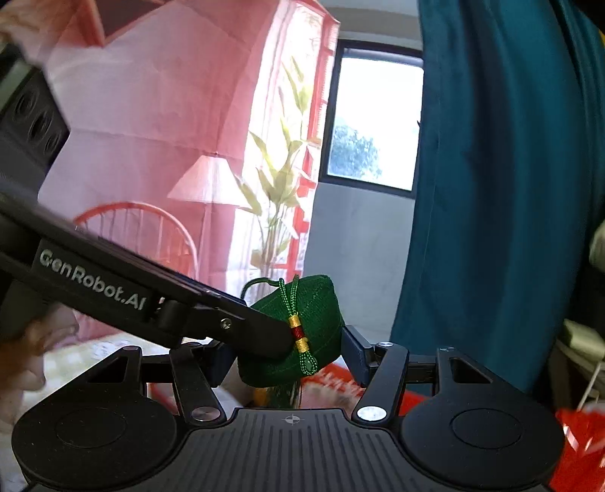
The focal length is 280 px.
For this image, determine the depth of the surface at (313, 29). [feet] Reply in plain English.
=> About 2.6 feet from the camera.
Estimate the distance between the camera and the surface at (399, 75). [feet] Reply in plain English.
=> The surface at (399, 75) sits about 5.7 feet away.
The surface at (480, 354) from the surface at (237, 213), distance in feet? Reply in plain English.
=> roughly 2.2 feet
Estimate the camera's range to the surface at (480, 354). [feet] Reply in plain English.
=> Close to 1.1 feet.
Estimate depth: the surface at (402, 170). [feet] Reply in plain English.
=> I'd say 6.1 feet.
